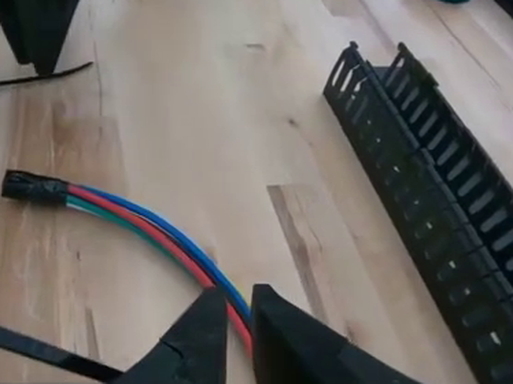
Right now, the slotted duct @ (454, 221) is 19.3 cm from the gripper tips.
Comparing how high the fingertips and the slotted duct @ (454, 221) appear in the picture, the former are lower.
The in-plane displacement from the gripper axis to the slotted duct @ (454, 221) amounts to 13.4 cm to the right and 3.0 cm down.
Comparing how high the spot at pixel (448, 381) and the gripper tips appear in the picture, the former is lower.
